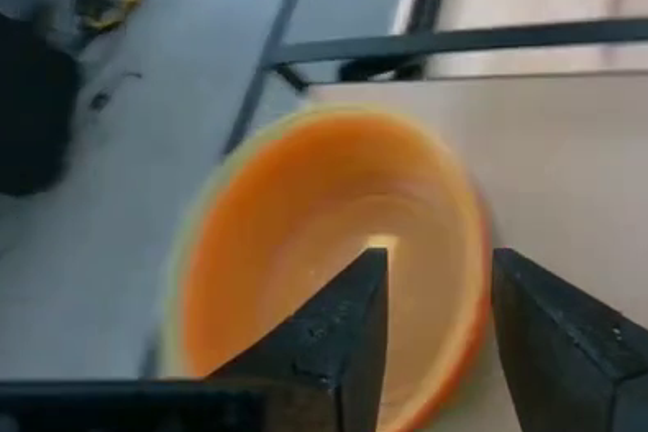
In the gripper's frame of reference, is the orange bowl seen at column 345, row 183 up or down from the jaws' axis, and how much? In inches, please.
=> 0.8 down
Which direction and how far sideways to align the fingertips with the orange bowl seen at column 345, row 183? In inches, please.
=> 1.2 to the left
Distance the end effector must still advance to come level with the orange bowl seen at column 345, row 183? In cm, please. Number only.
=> 10.6
